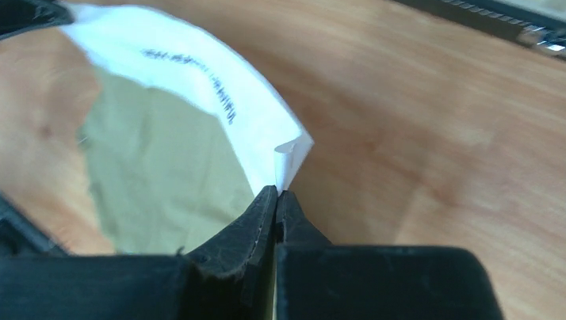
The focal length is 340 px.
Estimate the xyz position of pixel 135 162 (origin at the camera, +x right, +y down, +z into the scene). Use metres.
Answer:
(-0.147, 0.003, 0.343)

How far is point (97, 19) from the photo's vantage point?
0.263m

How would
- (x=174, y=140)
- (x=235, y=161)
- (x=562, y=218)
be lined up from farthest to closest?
(x=174, y=140) → (x=235, y=161) → (x=562, y=218)

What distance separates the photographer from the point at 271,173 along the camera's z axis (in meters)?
0.154

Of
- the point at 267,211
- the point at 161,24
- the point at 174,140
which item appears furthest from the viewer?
the point at 174,140

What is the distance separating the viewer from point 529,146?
20.0 cm

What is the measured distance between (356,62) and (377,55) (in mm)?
15

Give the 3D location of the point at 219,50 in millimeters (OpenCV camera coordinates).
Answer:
(-41, -71, 221)

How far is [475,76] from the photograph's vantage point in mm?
208

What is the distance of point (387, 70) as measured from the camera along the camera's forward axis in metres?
0.231

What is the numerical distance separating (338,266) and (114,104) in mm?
368

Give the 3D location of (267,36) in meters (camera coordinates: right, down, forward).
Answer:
(-0.012, -0.097, 0.267)

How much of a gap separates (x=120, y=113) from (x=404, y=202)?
0.283 m

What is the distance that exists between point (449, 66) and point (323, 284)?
22.1 cm

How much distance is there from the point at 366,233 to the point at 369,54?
128 mm

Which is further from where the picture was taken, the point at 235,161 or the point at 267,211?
the point at 235,161

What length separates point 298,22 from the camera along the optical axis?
0.255m

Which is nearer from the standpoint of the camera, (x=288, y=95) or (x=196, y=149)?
(x=288, y=95)

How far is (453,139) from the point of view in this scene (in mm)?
217

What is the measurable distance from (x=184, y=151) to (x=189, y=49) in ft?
0.342

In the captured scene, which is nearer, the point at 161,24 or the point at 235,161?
the point at 161,24

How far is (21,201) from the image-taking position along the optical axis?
1.433 feet

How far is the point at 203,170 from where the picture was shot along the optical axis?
307mm
